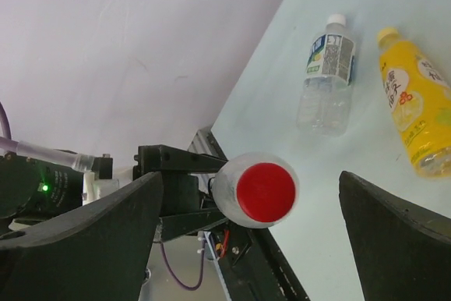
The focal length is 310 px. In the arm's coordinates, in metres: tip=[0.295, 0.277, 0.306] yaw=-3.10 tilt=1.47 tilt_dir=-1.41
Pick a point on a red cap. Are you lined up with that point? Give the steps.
Red cap: at (266, 191)
Spot straight below the gripper: (262, 181)
Gap right in the image ≈ -0.001 m
Gap up in the image ≈ -0.004 m
Image right, in the arm's axes = (cos(yaw), sin(yaw)) = (cos(-3.10), sin(-3.10)) = (-0.999, -0.042)
Image up, in the arm's axes = (-sin(yaw), cos(yaw)) = (0.042, -0.999)
Move = gap right × image right + gap up × image up = -0.001 × (-0.999, -0.042) + (-0.004) × (0.042, -0.999) = (0.001, 0.004) m
Goal = tip + move = (0.295, 0.277) + (0.001, 0.004) = (0.296, 0.281) m
Distance to move = √(0.001² + 0.004²) = 0.004 m
Lined up (within 0.02 m)? 0.004 < 0.02, so yes
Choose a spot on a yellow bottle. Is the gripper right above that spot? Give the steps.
Yellow bottle: at (442, 141)
Spot straight below the gripper: (262, 181)
Gap right in the image ≈ 0.031 m
Gap up in the image ≈ 0.087 m
Image right, in the arm's axes = (cos(yaw), sin(yaw)) = (cos(-3.10), sin(-3.10)) = (-0.999, -0.042)
Image up, in the arm's axes = (-sin(yaw), cos(yaw)) = (0.042, -0.999)
Move = gap right × image right + gap up × image up = 0.031 × (-0.999, -0.042) + 0.087 × (0.042, -0.999) = (-0.027, -0.088) m
Goal = tip + move = (0.295, 0.277) + (-0.027, -0.088) = (0.268, 0.189) m
Distance to move = √((-0.027)² + (-0.088)²) = 0.092 m
Lined up (within 0.02 m)? 0.092 ≥ 0.02, so no
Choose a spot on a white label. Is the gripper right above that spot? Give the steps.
White label: at (397, 78)
Spot straight below the gripper: (262, 181)
Gap right in the image ≈ 0.008 m
Gap up in the image ≈ 0.185 m
Image right, in the arm's axes = (cos(yaw), sin(yaw)) = (cos(-3.10), sin(-3.10)) = (-0.999, -0.042)
Image up, in the arm's axes = (-sin(yaw), cos(yaw)) = (0.042, -0.999)
Move = gap right × image right + gap up × image up = 0.008 × (-0.999, -0.042) + 0.185 × (0.042, -0.999) = (0.000, -0.185) m
Goal = tip + move = (0.295, 0.277) + (0.000, -0.185) = (0.295, 0.092) m
Distance to move = √(0.000² + (-0.185)²) = 0.185 m
Lined up (within 0.02 m)? 0.185 ≥ 0.02, so no
